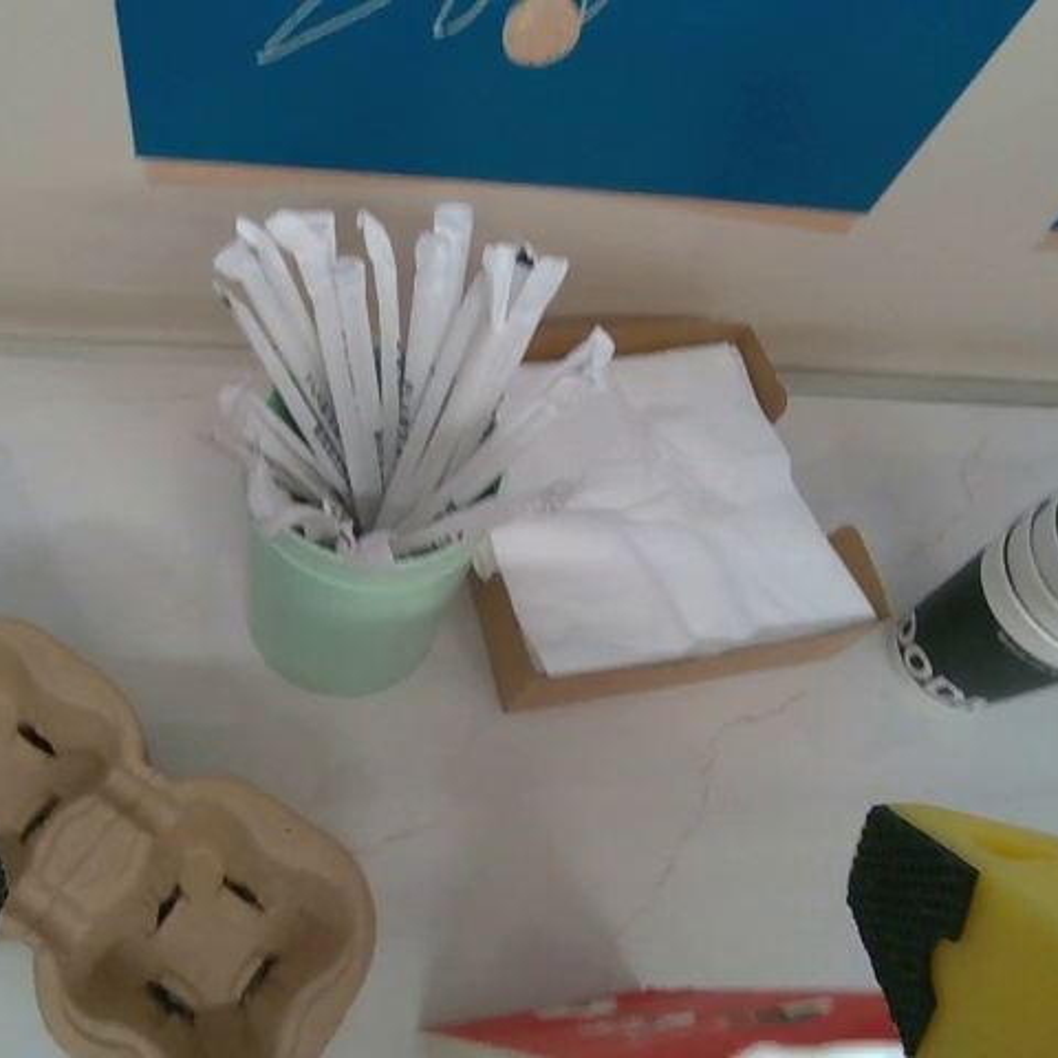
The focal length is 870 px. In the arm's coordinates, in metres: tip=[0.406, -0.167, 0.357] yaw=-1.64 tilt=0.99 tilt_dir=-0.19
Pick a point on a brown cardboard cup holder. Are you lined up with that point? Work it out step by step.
Brown cardboard cup holder: at (197, 924)
Going straight down, the gripper lands at: (293, 982)
Offset right in the image: about -0.038 m
Offset up in the image: about 0.021 m
Image right, in the arm's axes = (cos(yaw), sin(yaw)) = (cos(-1.64), sin(-1.64)) = (-0.069, -0.998)
Image up, in the arm's axes = (-sin(yaw), cos(yaw)) = (0.998, -0.069)
Move = offset right * image right + offset up * image up = -0.038 * (-0.069, -0.998) + 0.021 * (0.998, -0.069) = (0.024, 0.036) m
Goal = tip + move = (0.406, -0.167) + (0.024, 0.036) = (0.430, -0.131) m
Length of the move = sqrt(0.024^2 + 0.036^2) = 0.043 m
Lined up (within 0.02 m)? 0.043 >= 0.02, so no
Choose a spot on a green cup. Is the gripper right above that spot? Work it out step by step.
Green cup: at (340, 627)
Going straight down, the gripper lands at: (293, 982)
Offset right in the image: about 0.011 m
Offset up in the image: about 0.135 m
Image right, in the arm's axes = (cos(yaw), sin(yaw)) = (cos(-1.64), sin(-1.64)) = (-0.069, -0.998)
Image up, in the arm's axes = (-sin(yaw), cos(yaw)) = (0.998, -0.069)
Move = offset right * image right + offset up * image up = 0.011 * (-0.069, -0.998) + 0.135 * (0.998, -0.069) = (0.134, -0.020) m
Goal = tip + move = (0.406, -0.167) + (0.134, -0.020) = (0.540, -0.187) m
Length of the move = sqrt(0.134^2 + (-0.020)^2) = 0.135 m
Lined up (within 0.02 m)? 0.135 >= 0.02, so no
